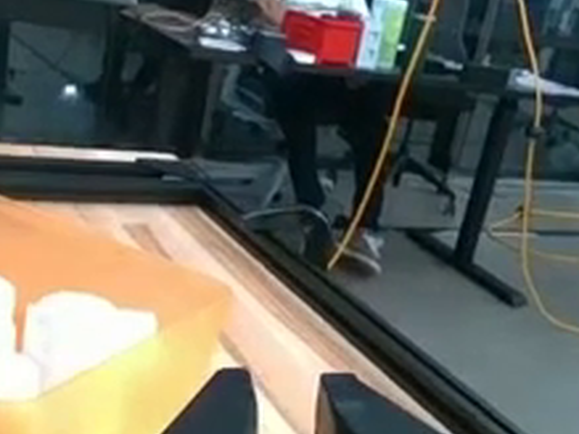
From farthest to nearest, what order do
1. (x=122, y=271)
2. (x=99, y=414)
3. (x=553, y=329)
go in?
1. (x=553, y=329)
2. (x=122, y=271)
3. (x=99, y=414)

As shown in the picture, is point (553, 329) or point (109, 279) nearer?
point (109, 279)

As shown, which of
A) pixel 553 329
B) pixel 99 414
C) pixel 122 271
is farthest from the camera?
pixel 553 329

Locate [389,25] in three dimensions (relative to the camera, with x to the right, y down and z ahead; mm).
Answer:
(319, -621, 2861)

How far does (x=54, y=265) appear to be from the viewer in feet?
1.734

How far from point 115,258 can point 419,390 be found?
0.214 m

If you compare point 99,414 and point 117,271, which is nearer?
point 99,414

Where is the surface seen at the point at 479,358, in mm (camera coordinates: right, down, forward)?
(603, 457, 2792)

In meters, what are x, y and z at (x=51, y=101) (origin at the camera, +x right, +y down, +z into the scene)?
(-0.939, -0.450, 3.321)

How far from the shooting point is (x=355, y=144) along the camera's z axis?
9.824 feet

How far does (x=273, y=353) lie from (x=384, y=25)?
2.417 metres

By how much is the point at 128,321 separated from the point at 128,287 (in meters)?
0.051

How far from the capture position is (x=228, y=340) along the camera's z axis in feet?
1.886

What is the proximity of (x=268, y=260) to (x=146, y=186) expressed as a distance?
0.165m

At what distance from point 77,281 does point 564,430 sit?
2201 mm

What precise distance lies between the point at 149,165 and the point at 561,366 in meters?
2.299

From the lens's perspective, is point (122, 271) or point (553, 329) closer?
point (122, 271)

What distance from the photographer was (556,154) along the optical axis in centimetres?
489.3

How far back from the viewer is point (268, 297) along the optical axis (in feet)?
2.178

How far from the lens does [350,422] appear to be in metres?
0.089

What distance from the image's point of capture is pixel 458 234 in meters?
3.493

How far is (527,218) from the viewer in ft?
13.853

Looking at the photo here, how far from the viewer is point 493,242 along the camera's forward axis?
155.33 inches
